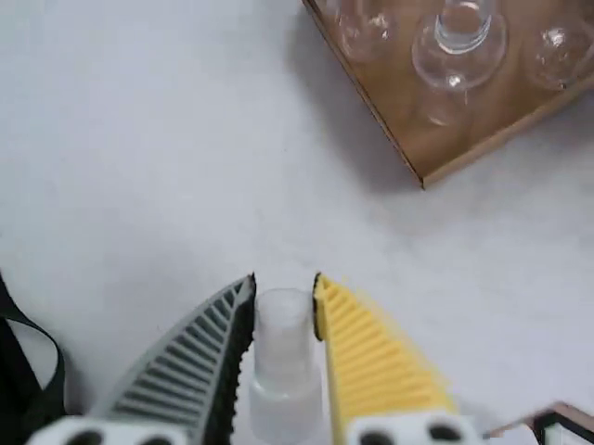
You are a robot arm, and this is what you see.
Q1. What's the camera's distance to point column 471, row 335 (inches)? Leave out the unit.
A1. 10.7

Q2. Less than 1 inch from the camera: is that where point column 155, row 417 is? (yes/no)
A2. no

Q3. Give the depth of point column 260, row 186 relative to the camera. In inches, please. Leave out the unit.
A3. 12.1

